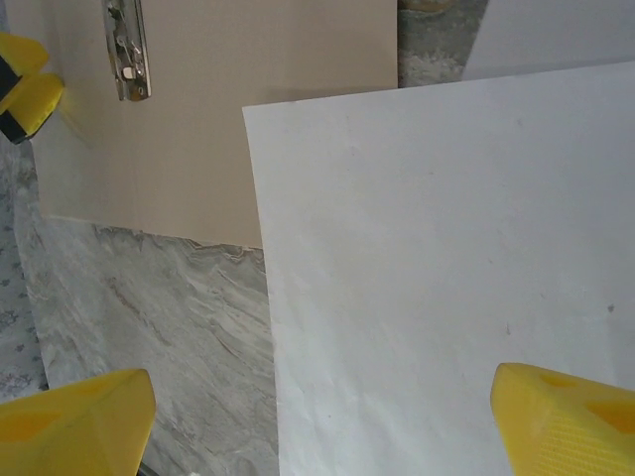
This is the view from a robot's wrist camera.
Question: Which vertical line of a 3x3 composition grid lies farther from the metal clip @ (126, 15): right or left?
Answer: Right

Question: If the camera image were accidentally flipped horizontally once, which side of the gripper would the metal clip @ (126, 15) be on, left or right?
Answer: Right

